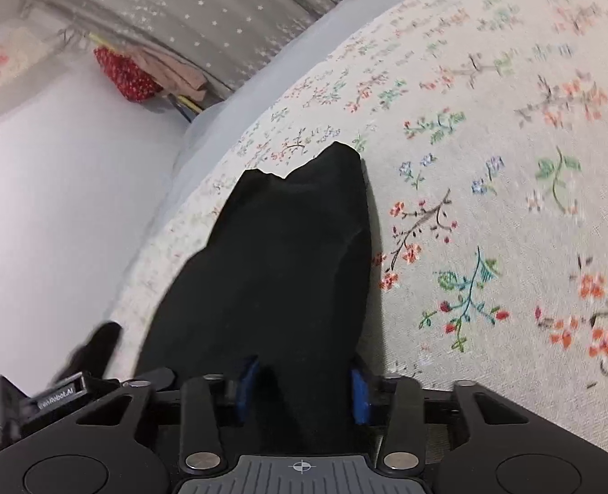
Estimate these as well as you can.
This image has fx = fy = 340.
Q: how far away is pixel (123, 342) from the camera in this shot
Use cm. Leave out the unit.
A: 51.6
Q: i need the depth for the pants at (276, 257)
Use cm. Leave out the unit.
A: 19.4
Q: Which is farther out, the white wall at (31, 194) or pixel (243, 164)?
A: white wall at (31, 194)
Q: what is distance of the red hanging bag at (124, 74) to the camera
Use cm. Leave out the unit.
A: 212.9
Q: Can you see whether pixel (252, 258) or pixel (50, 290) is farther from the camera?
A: pixel (50, 290)
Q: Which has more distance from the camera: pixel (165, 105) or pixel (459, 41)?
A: pixel (165, 105)
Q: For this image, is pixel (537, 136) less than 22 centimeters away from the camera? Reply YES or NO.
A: YES
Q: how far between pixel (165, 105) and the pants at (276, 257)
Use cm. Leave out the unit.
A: 284.1
